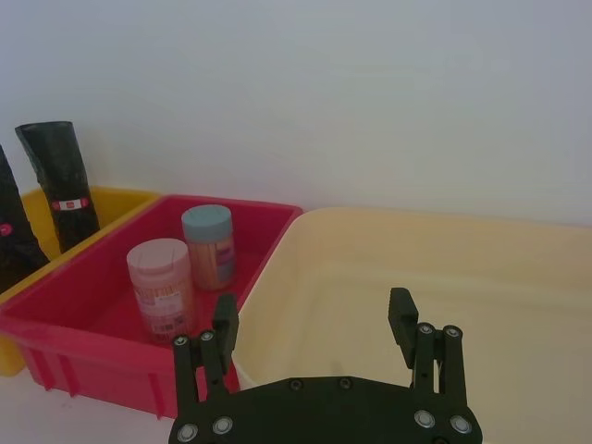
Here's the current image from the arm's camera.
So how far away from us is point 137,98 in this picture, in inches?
17 in
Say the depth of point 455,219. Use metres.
0.36 m
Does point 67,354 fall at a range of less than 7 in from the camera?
no
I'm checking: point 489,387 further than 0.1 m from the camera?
yes
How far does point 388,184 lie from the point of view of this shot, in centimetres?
38 cm
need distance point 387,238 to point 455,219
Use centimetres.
7 cm
